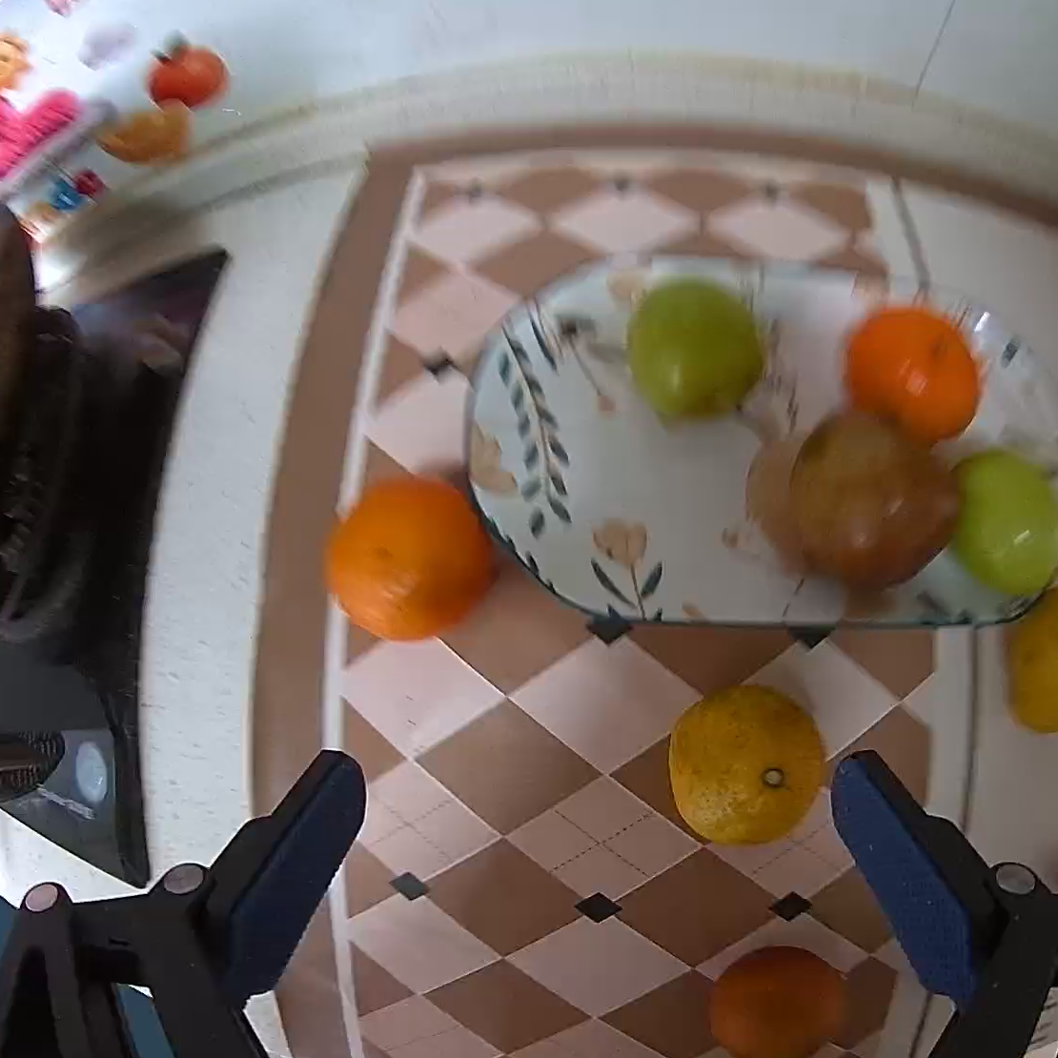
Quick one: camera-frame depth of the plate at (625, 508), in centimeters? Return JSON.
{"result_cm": 23.3}
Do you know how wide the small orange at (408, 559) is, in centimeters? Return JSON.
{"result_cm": 5.8}
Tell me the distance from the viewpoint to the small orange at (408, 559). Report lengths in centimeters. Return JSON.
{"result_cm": 19.6}
